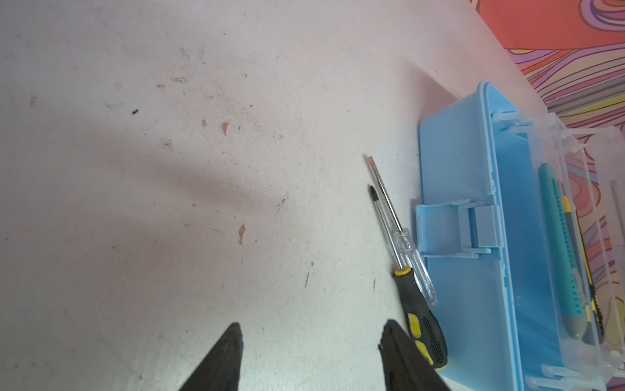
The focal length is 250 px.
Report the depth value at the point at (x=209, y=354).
75 millimeters
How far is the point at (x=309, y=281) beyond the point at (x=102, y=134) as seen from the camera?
53 millimeters
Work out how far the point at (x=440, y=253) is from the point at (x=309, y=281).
136 millimeters
